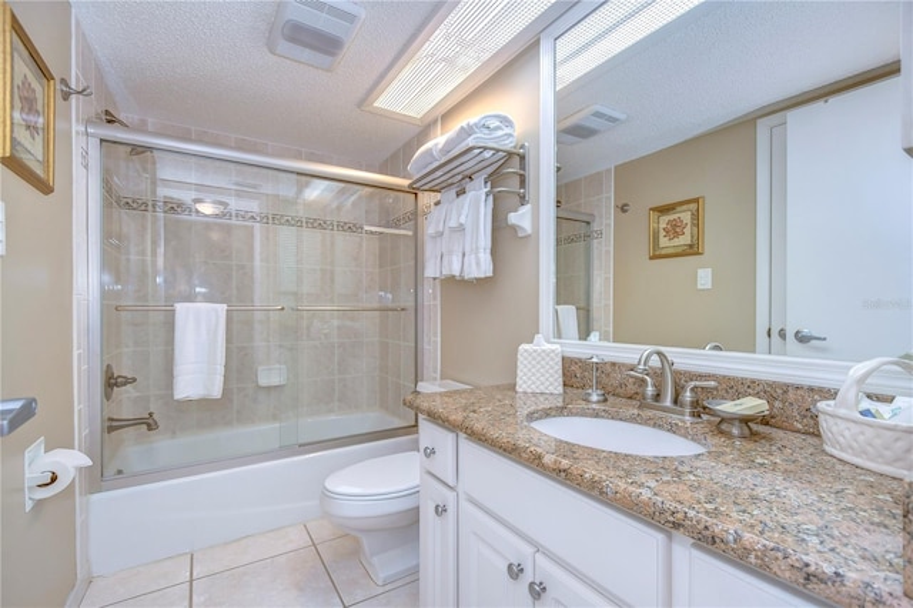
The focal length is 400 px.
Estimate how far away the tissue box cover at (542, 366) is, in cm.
134.4
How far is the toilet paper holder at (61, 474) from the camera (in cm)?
110.4
